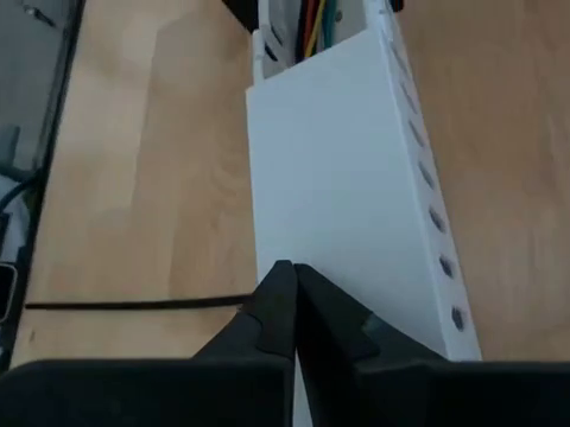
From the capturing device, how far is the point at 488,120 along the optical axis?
142mm

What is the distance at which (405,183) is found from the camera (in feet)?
0.33

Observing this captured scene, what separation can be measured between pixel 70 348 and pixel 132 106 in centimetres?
16.0

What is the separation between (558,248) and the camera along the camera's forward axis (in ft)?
0.40

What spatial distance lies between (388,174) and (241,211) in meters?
0.09

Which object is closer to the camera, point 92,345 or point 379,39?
point 379,39

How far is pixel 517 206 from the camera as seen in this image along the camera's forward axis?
0.425ft

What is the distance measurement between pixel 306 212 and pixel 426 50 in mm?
98

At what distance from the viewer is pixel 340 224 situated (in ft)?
0.34

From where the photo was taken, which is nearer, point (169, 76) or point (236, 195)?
point (236, 195)

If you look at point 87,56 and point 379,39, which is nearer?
point 379,39

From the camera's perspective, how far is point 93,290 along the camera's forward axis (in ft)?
0.73

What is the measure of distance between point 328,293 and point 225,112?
5.87 inches

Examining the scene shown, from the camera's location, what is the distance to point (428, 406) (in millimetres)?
38

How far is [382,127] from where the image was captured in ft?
0.35

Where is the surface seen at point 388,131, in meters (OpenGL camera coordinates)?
(0.028, 0.022, -0.106)

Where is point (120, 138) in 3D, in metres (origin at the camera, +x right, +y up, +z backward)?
(-0.112, 0.051, -0.254)

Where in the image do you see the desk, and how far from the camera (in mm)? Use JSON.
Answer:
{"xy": [159, 142], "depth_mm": 231}
